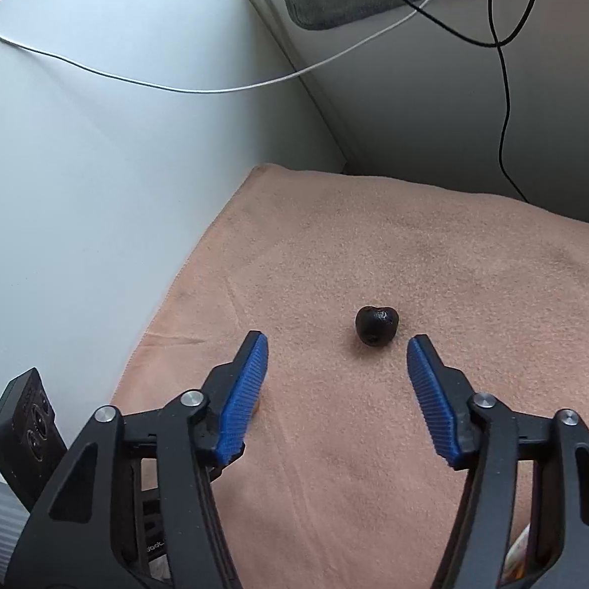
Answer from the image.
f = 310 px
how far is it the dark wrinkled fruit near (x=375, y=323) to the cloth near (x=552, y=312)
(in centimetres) 11.3 cm or so.
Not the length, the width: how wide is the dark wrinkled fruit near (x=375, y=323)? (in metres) 0.026 m or so.
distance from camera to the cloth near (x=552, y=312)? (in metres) The camera is 0.152 m from the cloth near (x=552, y=312).
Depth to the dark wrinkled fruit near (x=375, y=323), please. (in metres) Maybe 0.183 m.
